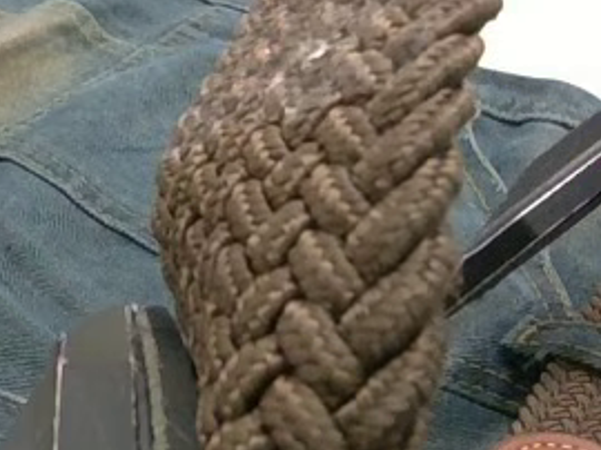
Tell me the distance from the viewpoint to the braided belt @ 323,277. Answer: Its depth is about 2.4 in.
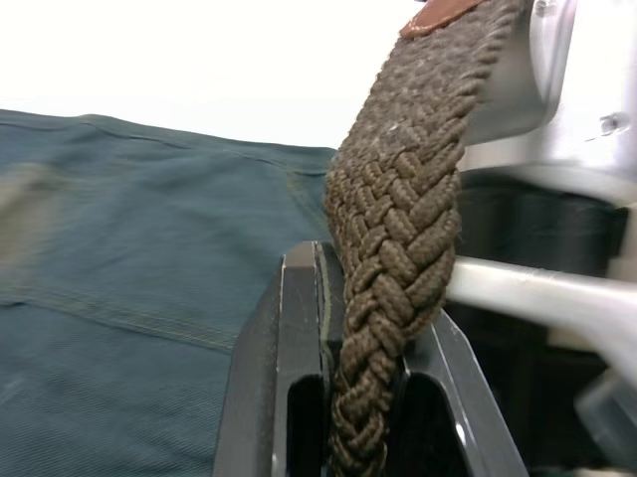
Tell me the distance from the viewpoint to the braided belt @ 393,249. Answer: Its depth is about 2.4 in.
